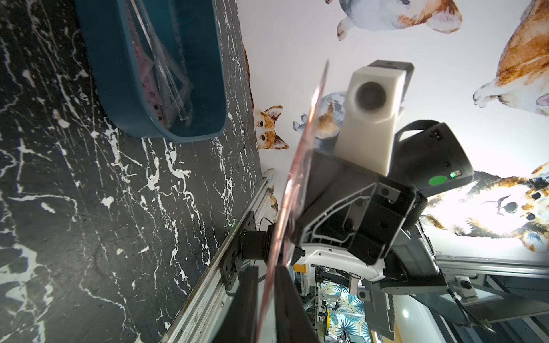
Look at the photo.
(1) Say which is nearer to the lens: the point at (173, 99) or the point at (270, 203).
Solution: The point at (173, 99).
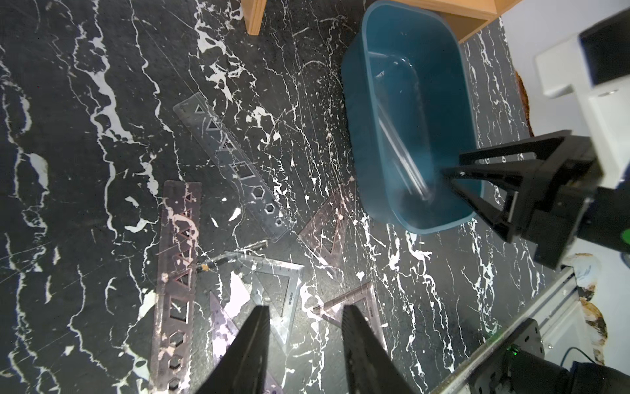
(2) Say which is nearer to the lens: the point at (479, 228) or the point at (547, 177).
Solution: The point at (547, 177).
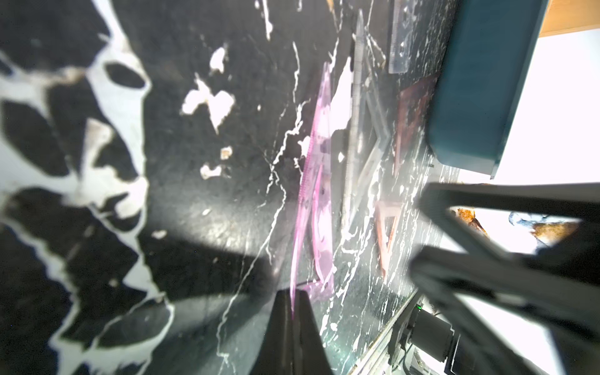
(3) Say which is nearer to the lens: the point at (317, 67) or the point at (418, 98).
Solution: The point at (317, 67).
